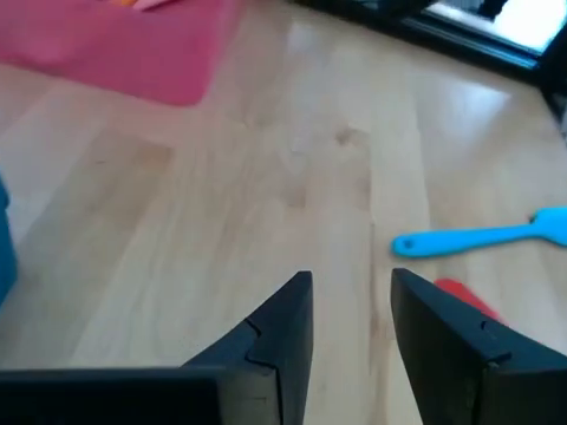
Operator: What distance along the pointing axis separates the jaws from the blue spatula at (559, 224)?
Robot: The blue spatula at (559, 224): 19.9 cm.
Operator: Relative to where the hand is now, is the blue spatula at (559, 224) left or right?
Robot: Looks like right.
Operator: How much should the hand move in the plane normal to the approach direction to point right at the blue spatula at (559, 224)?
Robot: Move the gripper 19.4 cm right and 5.9 cm down.
